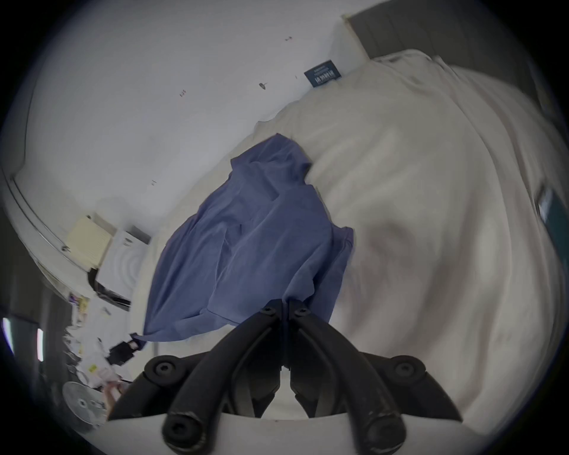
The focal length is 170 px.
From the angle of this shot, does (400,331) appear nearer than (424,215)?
Yes

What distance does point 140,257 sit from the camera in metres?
1.106

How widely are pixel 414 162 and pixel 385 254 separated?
0.426 ft

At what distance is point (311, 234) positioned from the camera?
184mm

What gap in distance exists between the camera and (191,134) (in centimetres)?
79.6

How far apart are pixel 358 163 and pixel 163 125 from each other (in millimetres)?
1086

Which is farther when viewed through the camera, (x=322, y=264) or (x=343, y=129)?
(x=343, y=129)

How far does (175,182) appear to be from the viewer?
1.001 m

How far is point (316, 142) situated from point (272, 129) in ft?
1.149

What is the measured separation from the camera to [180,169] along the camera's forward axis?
3.089 feet

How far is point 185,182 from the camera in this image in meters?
1.017

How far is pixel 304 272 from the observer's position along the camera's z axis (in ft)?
0.482

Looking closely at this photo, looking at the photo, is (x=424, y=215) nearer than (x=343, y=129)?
Yes

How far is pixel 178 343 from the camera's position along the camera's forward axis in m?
0.271

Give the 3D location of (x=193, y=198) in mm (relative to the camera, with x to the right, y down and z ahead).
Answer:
(-441, -144, 735)

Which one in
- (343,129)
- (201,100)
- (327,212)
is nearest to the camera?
(327,212)

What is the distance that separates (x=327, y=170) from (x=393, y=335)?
0.236 m

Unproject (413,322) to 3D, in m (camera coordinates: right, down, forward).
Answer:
(0.106, 0.078, 0.097)

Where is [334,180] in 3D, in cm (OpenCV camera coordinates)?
(7.3, -6.8, 23.0)

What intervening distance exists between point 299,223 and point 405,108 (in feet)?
0.972

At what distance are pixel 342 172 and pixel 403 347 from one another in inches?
8.92

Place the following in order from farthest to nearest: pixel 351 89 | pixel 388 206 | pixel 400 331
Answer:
pixel 351 89 → pixel 388 206 → pixel 400 331

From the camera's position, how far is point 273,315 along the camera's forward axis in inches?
3.26
